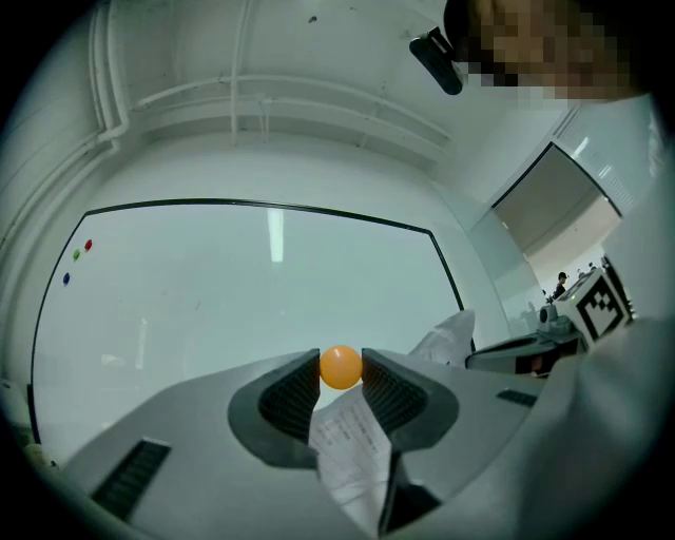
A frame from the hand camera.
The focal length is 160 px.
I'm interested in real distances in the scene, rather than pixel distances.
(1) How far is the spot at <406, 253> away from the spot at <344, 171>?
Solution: about 107.3 centimetres
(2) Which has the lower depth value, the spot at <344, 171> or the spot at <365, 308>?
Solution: the spot at <365, 308>
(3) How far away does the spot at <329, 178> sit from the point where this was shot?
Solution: about 102.8 centimetres
